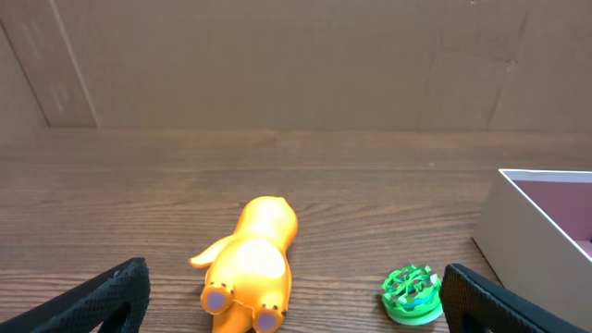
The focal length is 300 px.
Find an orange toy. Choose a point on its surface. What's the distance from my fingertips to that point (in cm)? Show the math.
Where the fingertips would meet: at (294, 274), depth ~ 9.5 cm
Orange toy: at (245, 295), depth ~ 21.7 cm
Ahead = object depth - fingertip depth = 21.7 - 9.5 = 12.2 cm
Right of the fingertips ~ -3.7 cm
Down from the fingertips ~ 5.9 cm
Total distance = sqrt(ahead**2 + right**2 + down**2) = sqrt(12.2**2 + (-3.7)**2 + 5.9**2) = 14.0 cm
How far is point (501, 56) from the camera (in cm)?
53.9
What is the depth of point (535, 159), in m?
0.509
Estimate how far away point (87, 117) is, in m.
0.617
